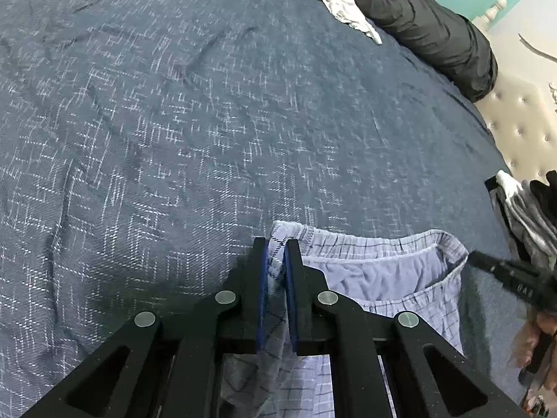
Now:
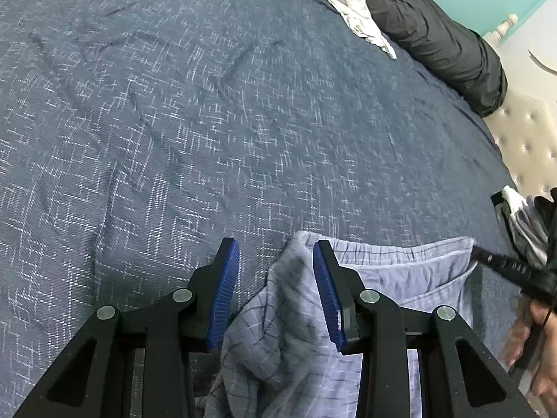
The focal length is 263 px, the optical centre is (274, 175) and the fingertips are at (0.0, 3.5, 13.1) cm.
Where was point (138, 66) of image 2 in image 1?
[100, 60]
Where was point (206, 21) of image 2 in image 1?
[176, 10]
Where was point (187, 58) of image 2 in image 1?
[152, 48]
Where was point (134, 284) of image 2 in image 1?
[92, 286]
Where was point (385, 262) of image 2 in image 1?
[370, 256]
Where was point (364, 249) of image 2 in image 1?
[346, 242]
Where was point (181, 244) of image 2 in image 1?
[138, 243]
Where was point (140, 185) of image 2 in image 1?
[97, 182]
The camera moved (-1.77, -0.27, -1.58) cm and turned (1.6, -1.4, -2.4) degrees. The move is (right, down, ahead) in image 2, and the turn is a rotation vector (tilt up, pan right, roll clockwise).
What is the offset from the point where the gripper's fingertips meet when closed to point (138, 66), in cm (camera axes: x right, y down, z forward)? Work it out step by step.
Same point in image 1: (100, 60)
Lens distortion: too large to triangulate
Depth ≈ 17.9 cm
Right of the camera ≈ -11.1 cm
Down from the camera ≈ -8.8 cm
Offset = (right, down, depth) - fingertips = (-11.1, -8.8, 17.9) - (0.0, 3.5, 13.1) = (-11.1, -12.3, 4.8) cm
Between the fingers? no
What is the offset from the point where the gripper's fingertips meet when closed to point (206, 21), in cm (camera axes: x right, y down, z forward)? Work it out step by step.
Same point in image 1: (176, 10)
Lens distortion: too large to triangulate
Depth ≈ 25.7 cm
Right of the camera ≈ -7.8 cm
Down from the camera ≈ -17.6 cm
Offset = (right, down, depth) - fingertips = (-7.8, -17.6, 25.7) - (0.0, 3.5, 13.1) = (-7.8, -21.1, 12.6) cm
Between the fingers? no
